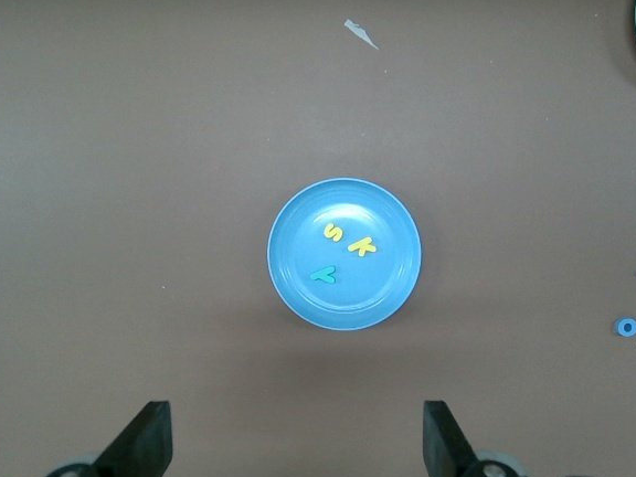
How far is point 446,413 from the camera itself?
135mm

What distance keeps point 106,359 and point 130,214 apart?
8.31 inches

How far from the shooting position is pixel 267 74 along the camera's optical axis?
1.864ft

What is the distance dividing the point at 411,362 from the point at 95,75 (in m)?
0.579

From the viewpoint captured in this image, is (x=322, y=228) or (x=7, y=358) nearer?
(x=322, y=228)

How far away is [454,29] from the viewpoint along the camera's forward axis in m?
0.548

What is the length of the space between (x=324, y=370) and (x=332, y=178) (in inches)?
10.34

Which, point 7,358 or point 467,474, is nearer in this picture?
point 467,474

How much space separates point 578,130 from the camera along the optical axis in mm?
545

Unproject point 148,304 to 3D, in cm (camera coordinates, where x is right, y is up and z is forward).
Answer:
(-23.7, -9.2, 60.0)

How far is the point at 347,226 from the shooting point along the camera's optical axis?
565 mm

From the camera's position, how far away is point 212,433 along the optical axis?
1.986 feet

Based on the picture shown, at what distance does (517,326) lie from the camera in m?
0.566

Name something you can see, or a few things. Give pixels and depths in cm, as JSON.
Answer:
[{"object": "blue plate", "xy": [394, 289], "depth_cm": 56.1}]

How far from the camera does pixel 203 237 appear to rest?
0.588 meters

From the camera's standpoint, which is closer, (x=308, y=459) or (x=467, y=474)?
(x=467, y=474)

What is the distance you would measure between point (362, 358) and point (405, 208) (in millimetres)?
213

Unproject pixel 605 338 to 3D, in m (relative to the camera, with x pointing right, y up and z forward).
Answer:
(0.386, -0.134, 0.558)
